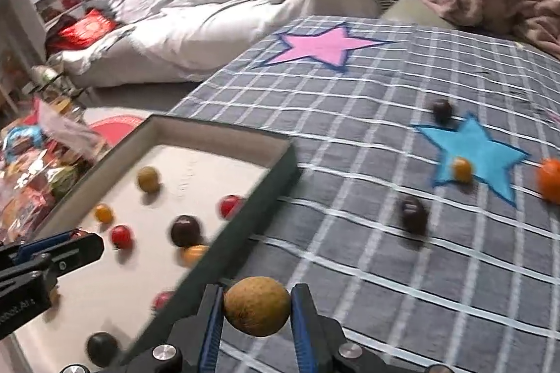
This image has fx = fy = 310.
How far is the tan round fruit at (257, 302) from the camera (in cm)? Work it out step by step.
Actual size ≈ 2.4 cm
Endpoints: (257, 276), (257, 337)
Apparent size = 337 - 276 = 61 px
Distance = focal length · actual size / apparent size = 310 · 2.4 / 61 = 12.2 cm
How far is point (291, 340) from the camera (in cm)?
18.3
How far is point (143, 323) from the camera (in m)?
0.214
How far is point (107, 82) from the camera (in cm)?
197.4
